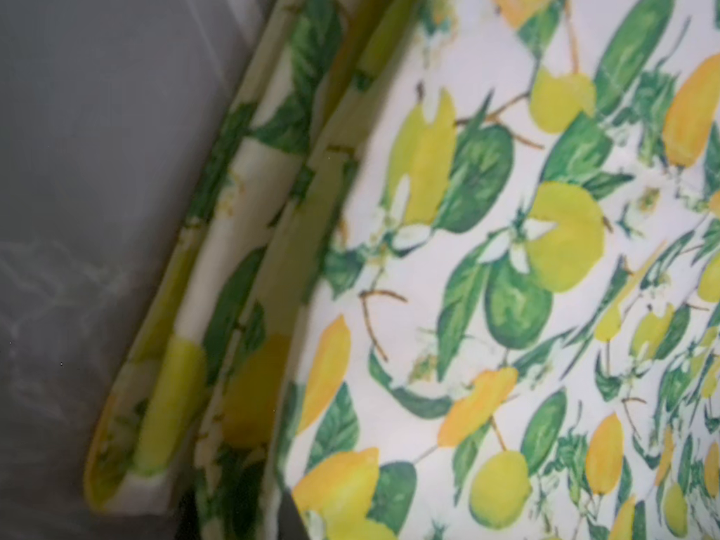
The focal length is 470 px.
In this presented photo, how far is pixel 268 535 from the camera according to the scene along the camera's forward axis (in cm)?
7.7

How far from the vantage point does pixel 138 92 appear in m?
0.06

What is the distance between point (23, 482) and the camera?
0.221 feet

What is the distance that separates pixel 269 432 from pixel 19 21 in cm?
6.8

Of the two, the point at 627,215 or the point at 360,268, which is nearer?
the point at 360,268

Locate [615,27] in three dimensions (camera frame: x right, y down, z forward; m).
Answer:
(0.052, -0.048, 0.114)

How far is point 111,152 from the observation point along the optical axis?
0.205 ft

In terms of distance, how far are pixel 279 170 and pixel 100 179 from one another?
0.093 feet

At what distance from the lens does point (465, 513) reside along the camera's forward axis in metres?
0.14

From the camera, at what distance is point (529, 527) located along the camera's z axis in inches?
6.67

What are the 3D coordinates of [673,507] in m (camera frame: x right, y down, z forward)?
(0.129, 0.095, 0.250)

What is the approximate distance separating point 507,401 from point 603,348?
0.04 metres

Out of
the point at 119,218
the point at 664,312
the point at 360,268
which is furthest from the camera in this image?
the point at 664,312

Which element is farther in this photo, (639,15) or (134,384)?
(639,15)

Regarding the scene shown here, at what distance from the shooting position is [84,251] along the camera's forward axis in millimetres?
64

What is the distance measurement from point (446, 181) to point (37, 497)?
91 mm

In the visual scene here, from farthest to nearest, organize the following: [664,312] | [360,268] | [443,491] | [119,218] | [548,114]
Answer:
[664,312]
[443,491]
[548,114]
[360,268]
[119,218]

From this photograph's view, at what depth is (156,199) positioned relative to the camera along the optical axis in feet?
0.23

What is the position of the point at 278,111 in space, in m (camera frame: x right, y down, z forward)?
(-0.013, -0.024, 0.074)

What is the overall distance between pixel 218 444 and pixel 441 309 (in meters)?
0.06

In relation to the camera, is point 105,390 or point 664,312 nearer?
point 105,390

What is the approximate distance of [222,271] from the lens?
0.07 meters
